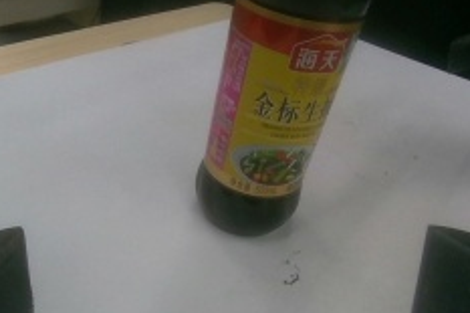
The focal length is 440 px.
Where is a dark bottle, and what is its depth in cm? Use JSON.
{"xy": [299, 13], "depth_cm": 18.1}
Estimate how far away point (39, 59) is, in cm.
45.8
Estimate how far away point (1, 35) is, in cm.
192.4
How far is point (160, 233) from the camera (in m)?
0.268
